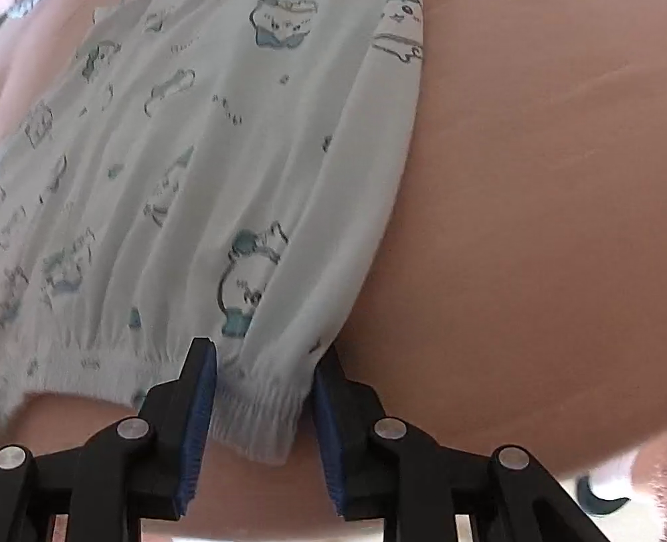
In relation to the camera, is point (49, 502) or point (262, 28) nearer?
point (49, 502)

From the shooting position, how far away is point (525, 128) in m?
0.118

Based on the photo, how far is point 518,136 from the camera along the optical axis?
0.118 meters

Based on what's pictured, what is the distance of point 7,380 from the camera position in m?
0.186

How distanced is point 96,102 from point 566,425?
302 millimetres

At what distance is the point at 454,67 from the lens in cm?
13.5

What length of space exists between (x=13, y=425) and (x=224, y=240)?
0.190 metres

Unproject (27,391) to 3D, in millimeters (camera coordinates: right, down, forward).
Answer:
(-159, 69, 173)

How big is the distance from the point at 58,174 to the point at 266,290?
19.9 cm

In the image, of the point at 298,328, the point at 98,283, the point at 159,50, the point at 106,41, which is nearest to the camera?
the point at 298,328

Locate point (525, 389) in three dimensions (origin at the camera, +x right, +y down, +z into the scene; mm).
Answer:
(52, 32, 100)

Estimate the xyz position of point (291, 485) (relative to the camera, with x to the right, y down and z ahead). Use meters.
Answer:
(-0.011, 0.067, 0.118)

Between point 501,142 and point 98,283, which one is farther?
point 98,283

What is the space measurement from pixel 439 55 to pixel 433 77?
11 millimetres

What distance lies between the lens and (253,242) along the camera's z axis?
0.136 metres

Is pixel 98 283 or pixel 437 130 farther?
pixel 98 283

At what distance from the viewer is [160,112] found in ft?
0.603

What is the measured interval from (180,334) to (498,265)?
0.105 m

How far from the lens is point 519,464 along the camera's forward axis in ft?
0.234

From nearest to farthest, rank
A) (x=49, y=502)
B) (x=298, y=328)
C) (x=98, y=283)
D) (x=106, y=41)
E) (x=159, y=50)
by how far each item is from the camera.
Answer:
(x=49, y=502) < (x=298, y=328) < (x=98, y=283) < (x=159, y=50) < (x=106, y=41)

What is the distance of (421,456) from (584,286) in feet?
0.213

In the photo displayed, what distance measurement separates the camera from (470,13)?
0.452 ft

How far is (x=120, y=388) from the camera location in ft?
0.473
